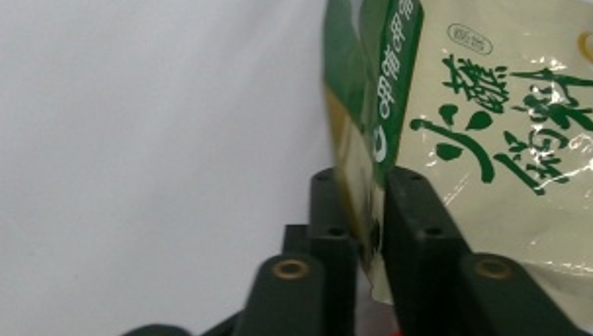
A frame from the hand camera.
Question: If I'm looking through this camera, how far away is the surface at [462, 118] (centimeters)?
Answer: About 13.0 centimeters.

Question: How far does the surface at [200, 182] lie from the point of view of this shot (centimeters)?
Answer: About 13.4 centimeters.

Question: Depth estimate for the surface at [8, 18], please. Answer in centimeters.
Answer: About 14.9 centimeters.

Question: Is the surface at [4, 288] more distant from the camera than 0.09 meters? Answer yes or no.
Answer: Yes.

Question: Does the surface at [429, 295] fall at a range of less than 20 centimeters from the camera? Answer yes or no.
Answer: Yes.

